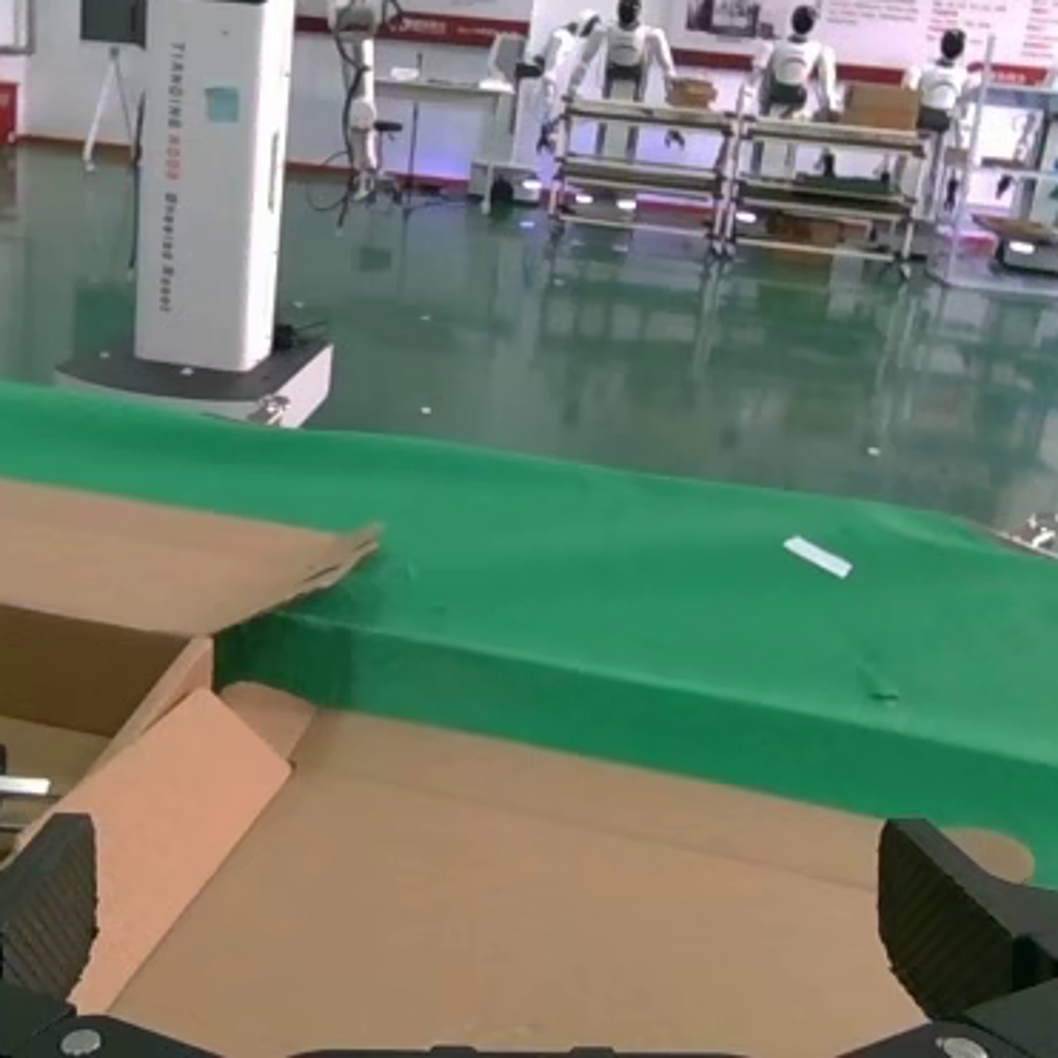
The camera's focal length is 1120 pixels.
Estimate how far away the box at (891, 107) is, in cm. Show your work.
Actual size ≈ 35.3 cm
Opposite edges: (846, 104), (917, 110)
Size in the image = sqrt((917 - 846)^2 + (110 - 104)^2) = 71 px
Distance from the camera = focal length * actual size / size in the image = 1120 * 35.3 / 71 = 556.8 cm
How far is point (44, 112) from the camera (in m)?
7.069
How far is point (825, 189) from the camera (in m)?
5.903
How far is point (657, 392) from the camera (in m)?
3.727
